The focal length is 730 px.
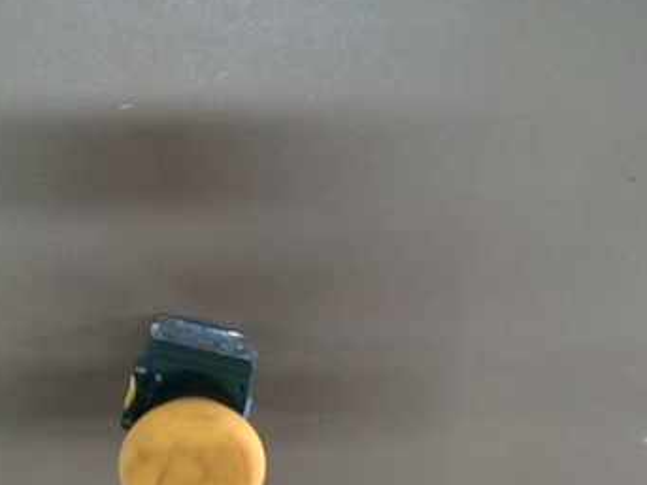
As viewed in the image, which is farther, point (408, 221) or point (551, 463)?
point (551, 463)

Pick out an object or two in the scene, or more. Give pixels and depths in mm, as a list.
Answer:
- yellow button [189, 468]: 183 mm

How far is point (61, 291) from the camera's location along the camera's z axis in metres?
0.245

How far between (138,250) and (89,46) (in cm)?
6.8

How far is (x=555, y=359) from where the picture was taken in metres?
0.285

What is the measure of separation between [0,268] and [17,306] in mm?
14

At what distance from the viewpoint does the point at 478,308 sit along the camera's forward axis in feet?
0.902

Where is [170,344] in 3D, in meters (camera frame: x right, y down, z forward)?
(-0.049, 0.033, 0.229)

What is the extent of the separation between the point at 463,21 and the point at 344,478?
0.170 m

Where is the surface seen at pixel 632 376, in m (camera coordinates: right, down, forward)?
(0.118, 0.052, 0.293)

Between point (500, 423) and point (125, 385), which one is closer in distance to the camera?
point (125, 385)

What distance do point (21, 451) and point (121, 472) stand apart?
0.310ft

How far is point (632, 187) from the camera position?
0.275 m

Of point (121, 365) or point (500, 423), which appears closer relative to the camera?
point (121, 365)

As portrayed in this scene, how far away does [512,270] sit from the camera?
0.274 m

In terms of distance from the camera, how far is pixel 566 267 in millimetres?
277

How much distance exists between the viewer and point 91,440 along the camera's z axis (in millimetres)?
259

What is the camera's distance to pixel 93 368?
25.3 centimetres
